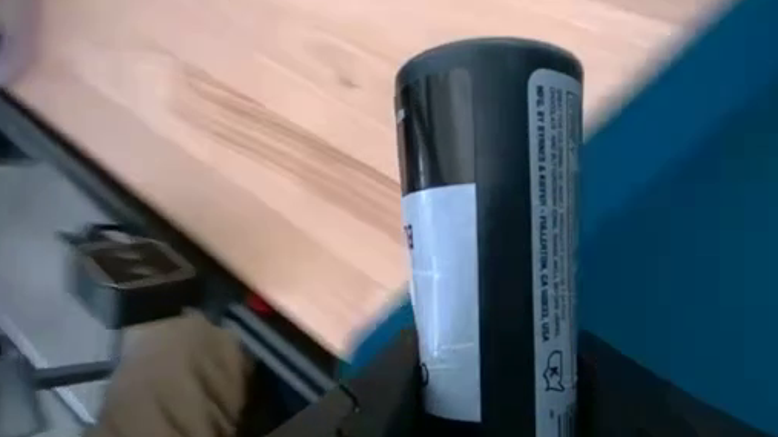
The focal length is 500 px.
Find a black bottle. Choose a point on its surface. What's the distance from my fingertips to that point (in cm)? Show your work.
Where the fingertips would meet: at (495, 344), depth ≈ 10.9 cm
Black bottle: at (488, 216), depth ≈ 7.4 cm
Ahead = object depth - fingertip depth = 7.4 - 10.9 = -3.5 cm
Right of the fingertips ≈ -0.4 cm
Down from the fingertips ≈ -2.5 cm
Total distance = √(ahead² + right² + down²) = √((-3.5)² + (-0.4)² + (-2.5)²) = 4.3 cm
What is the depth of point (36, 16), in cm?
36.6
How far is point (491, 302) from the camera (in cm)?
7.5
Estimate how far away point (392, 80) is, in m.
0.22
